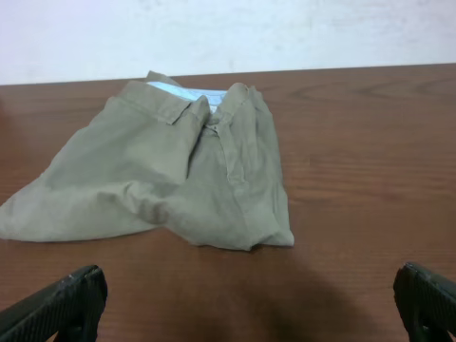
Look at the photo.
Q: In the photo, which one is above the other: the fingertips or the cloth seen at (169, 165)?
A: the cloth seen at (169, 165)
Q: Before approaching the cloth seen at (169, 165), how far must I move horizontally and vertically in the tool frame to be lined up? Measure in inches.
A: left: 3.4 inches, down: 2.6 inches
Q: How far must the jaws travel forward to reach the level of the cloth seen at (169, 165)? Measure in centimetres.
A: 22.6 centimetres
